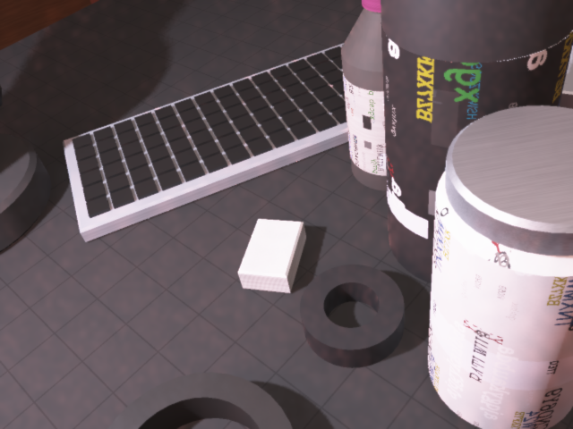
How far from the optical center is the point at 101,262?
1.329 ft

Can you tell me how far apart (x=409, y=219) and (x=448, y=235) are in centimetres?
11.4

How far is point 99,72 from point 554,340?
0.542 metres

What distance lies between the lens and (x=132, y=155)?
1.529 feet

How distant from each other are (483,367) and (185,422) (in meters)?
0.161

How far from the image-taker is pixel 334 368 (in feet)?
1.040

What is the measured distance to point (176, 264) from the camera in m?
0.392

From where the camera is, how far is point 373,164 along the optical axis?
15.74 inches

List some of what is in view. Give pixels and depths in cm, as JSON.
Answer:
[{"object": "keyboard", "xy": [206, 143], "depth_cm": 46.4}]

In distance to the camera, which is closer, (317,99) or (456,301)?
(456,301)

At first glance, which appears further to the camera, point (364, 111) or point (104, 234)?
point (104, 234)

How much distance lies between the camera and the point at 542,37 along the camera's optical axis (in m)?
0.230

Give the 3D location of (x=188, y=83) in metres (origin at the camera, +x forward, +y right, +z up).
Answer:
(0.567, -0.099, 0.133)

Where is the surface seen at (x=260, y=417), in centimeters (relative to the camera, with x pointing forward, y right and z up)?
(27.7, -1.3, -10.1)

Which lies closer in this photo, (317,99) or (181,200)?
(181,200)

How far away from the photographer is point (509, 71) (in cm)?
23.8

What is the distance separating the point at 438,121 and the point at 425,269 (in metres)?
0.111

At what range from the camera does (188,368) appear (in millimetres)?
331
